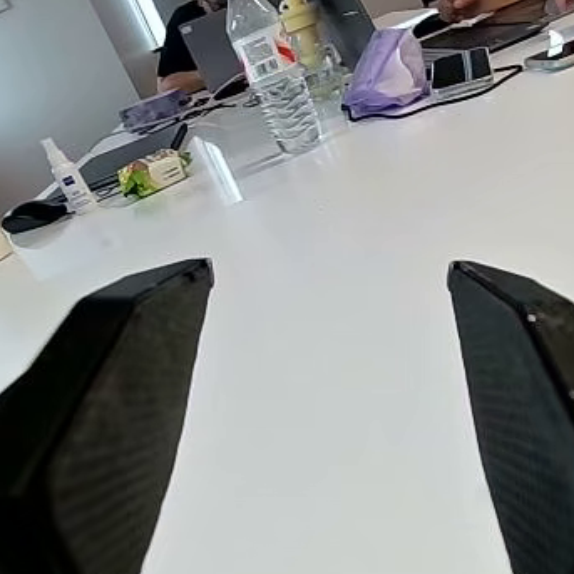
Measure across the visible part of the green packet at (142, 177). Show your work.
Actual size ≈ 9.9 cm
Edge pixels: (119, 188), (185, 160)
Size in pixels = √((185 - 119)² + (188 - 160)²) = 72 px
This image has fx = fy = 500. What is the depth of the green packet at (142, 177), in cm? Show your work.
Distance from the camera = focal length × actual size / size in pixels = 500 × 9.9 / 72 = 68.8 cm
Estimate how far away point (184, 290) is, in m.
0.089
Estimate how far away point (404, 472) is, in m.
0.188
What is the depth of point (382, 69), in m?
0.676
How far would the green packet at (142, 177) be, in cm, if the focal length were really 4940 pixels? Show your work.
Distance from the camera = focal length × actual size / size in pixels = 4940 × 9.9 / 72 = 679.2 cm
